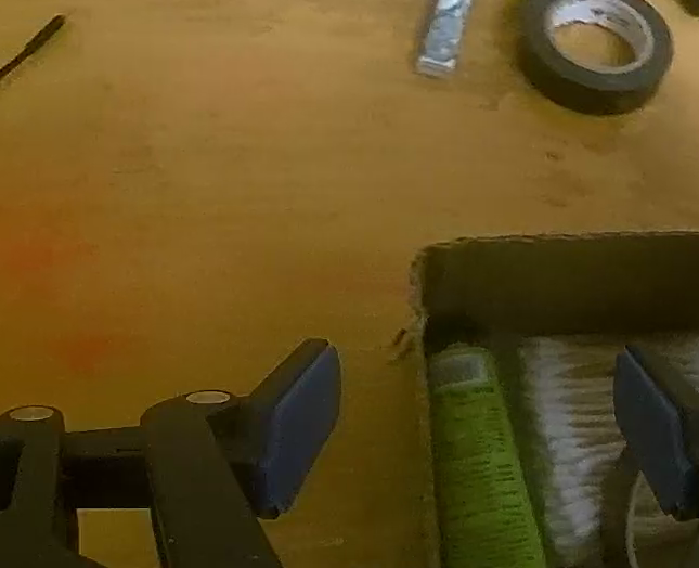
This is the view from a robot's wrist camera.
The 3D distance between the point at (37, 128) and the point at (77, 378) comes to 4.0 inches.
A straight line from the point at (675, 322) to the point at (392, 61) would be 5.7 inches long.
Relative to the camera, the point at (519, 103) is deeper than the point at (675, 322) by 1.6 inches.
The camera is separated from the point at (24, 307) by 10.2 inches.
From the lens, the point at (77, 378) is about 9.8 inches away.
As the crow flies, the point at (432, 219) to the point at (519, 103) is 2.5 inches.
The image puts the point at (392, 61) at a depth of 12.1 inches.
